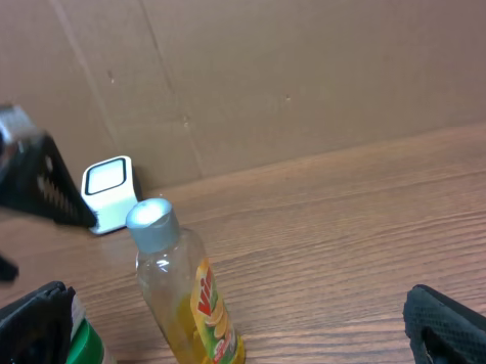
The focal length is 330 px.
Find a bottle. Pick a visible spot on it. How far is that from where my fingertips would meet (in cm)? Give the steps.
Where the fingertips would meet: pixel (246, 300), depth ~ 9.5 cm
Bottle: pixel (182, 297), depth ~ 22.2 cm
Ahead = object depth - fingertip depth = 22.2 - 9.5 = 12.7 cm
Right of the fingertips ~ -4.3 cm
Down from the fingertips ~ 4.4 cm
Distance = sqrt(ahead**2 + right**2 + down**2) = sqrt(12.7**2 + (-4.3)**2 + 4.4**2) = 14.1 cm
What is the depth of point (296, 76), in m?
0.561
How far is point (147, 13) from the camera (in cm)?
53.1
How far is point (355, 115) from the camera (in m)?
0.585
